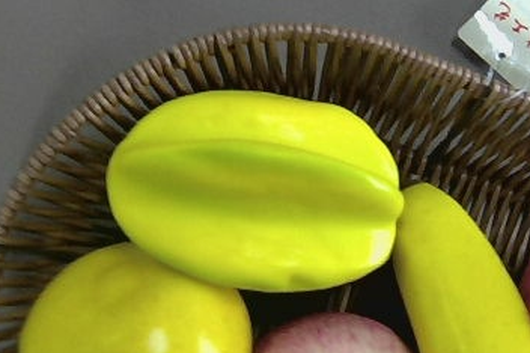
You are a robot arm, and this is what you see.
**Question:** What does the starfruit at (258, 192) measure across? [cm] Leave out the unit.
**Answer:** 6.7

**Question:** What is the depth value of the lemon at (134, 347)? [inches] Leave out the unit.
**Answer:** 8.4

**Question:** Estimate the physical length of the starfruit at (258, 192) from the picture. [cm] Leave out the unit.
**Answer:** 9.9

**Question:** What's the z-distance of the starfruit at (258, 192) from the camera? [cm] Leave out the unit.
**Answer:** 22.7

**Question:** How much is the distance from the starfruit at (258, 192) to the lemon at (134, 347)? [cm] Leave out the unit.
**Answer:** 6.0

